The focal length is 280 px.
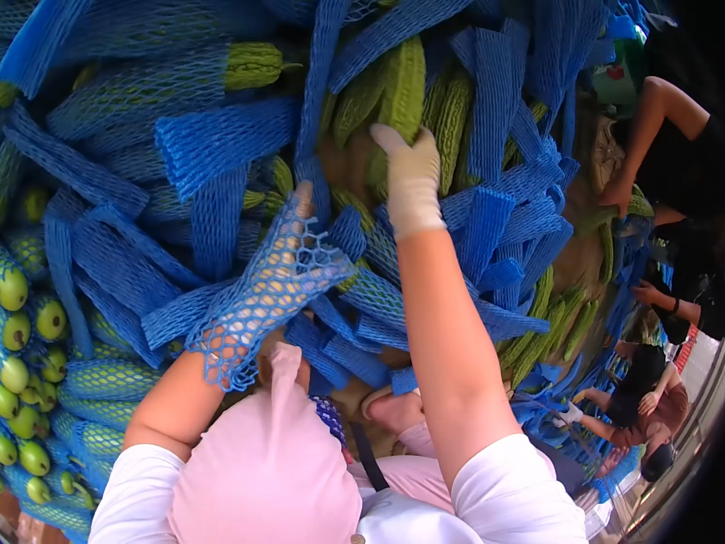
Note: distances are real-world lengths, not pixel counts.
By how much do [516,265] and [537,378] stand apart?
61.2cm

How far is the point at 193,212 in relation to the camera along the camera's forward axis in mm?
254

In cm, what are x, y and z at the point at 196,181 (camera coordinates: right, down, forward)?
(-11.3, -6.3, 16.0)

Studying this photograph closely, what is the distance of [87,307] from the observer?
0.23 m

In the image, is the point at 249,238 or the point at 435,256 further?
the point at 249,238

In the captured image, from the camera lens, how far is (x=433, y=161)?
0.909 ft

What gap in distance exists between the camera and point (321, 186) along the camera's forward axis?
36.6 centimetres

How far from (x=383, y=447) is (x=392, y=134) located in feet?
2.48

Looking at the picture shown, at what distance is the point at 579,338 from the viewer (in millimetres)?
758

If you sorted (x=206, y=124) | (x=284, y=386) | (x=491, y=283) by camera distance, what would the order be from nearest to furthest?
(x=206, y=124) → (x=284, y=386) → (x=491, y=283)

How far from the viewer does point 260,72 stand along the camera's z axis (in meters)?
0.18

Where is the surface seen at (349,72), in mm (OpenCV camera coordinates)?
(-7, -218, 249)

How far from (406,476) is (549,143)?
0.68 metres

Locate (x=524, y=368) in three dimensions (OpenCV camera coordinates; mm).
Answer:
(402, 233, 566)

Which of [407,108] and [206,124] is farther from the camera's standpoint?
[407,108]

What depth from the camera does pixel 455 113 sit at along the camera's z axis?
0.35 meters

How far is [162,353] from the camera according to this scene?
294 millimetres

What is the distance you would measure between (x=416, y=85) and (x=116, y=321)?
454mm

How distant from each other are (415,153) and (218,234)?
0.23 metres

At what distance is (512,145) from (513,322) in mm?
325

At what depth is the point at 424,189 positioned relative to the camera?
0.852 ft

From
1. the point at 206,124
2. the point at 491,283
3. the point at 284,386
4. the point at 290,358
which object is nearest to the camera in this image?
the point at 206,124
